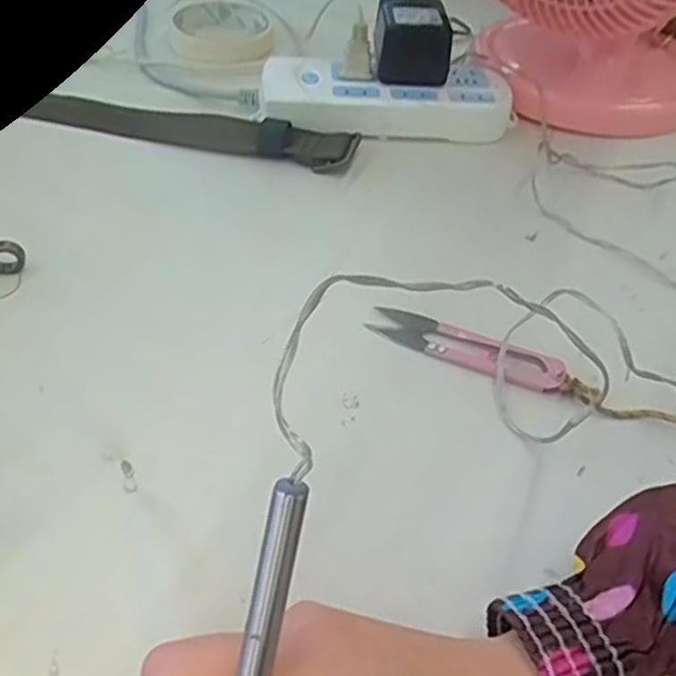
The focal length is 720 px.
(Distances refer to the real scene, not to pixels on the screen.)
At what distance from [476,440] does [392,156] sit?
25.4 cm

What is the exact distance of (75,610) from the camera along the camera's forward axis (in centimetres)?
26.6

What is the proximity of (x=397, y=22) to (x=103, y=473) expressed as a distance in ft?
1.23

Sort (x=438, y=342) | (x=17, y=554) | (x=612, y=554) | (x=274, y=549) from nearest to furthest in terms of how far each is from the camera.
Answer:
(x=274, y=549), (x=612, y=554), (x=17, y=554), (x=438, y=342)

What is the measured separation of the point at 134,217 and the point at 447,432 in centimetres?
24.5

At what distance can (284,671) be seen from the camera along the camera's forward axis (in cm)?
18.4

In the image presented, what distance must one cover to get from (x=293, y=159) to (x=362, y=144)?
5.3 cm

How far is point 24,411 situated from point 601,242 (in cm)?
34.1

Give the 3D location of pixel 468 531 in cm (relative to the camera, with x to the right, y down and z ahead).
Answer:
(5.5, 8.1, 29.9)

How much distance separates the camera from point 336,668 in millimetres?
186

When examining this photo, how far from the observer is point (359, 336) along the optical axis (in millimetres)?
376

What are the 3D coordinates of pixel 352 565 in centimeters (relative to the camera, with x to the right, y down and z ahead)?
(0.6, 9.1, 28.6)

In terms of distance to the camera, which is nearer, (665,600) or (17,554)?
(665,600)

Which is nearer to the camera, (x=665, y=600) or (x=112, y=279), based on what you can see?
(x=665, y=600)

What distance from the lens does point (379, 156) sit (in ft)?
1.67

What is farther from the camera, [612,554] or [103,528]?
[103,528]

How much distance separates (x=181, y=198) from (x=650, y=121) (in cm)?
35.4

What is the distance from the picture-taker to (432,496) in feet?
1.01

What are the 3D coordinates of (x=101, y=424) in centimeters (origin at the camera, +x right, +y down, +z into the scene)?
(-10.9, 4.0, 33.0)

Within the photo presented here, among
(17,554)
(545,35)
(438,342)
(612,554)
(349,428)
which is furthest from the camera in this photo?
(545,35)

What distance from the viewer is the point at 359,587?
0.28 m

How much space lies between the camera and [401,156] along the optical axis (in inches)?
20.27

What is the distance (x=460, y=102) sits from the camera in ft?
1.71
